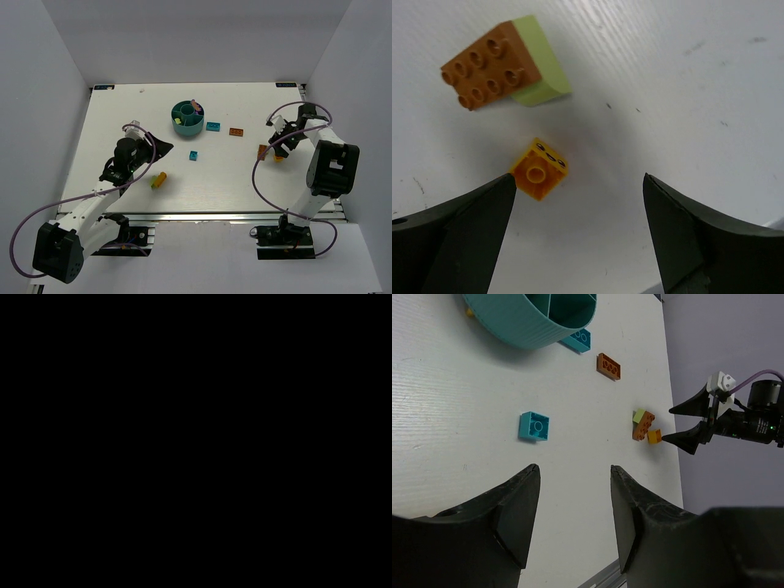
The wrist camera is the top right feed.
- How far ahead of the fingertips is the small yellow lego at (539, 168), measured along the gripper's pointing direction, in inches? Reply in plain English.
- The small yellow lego at (539, 168) lies ahead of the gripper tips, along the gripper axis, by 0.5 in.
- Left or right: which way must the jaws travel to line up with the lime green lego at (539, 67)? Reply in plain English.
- To line up with the lime green lego at (539, 67), the gripper must shift left.
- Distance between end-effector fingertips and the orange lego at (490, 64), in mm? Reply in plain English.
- The gap from the gripper tips to the orange lego at (490, 64) is around 81 mm.
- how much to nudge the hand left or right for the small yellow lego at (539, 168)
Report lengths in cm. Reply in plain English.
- The left/right displacement of the small yellow lego at (539, 168) relative to the tool tip is 2.7 cm to the left.
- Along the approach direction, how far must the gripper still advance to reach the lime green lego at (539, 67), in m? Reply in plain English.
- Looking down the gripper's axis, the fingertips are behind the lime green lego at (539, 67) by 0.034 m.
